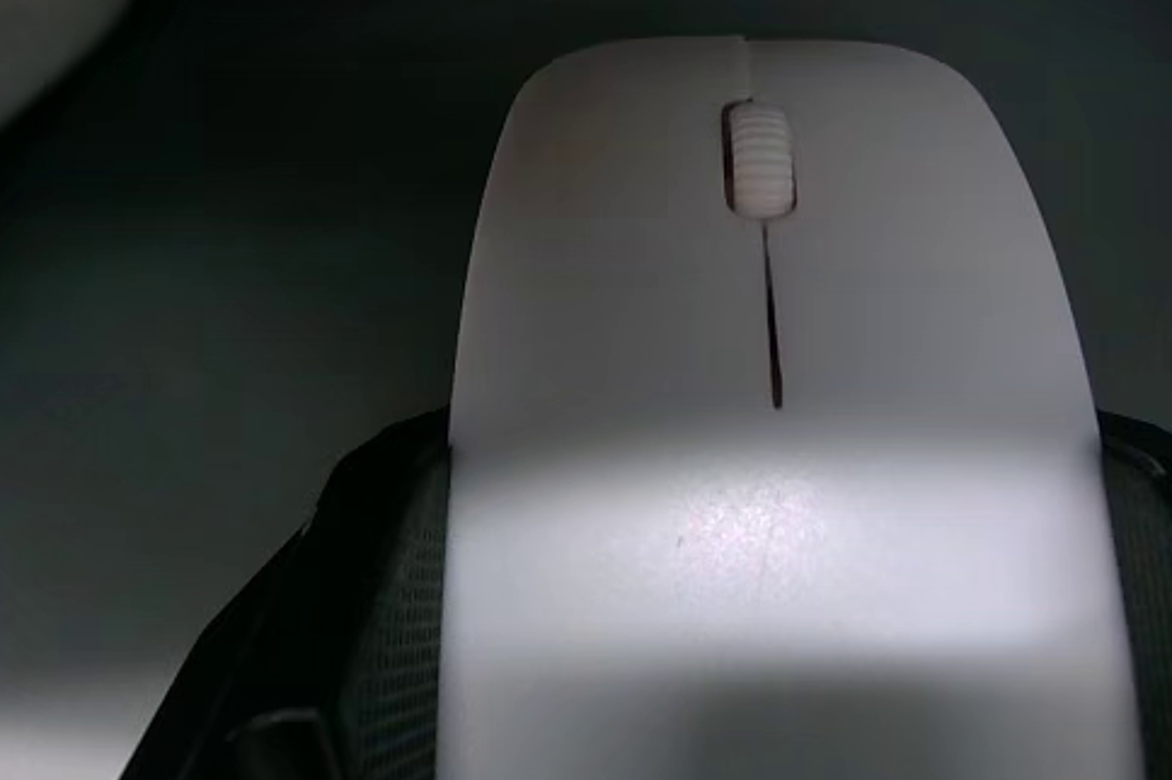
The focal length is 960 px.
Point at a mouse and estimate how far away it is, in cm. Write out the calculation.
Position in the image: (783, 626)
Opposite edges: (454, 475), (1100, 475)
Size in pixels = 1100 - 454 = 646 px
Real size ≈ 5.4 cm
Distance from the camera = focal length * real size / size in pixels = 960 * 5.4 / 646 = 8.0 cm
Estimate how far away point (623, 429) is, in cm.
8.0
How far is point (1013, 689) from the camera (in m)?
0.074
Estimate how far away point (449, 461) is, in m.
0.081
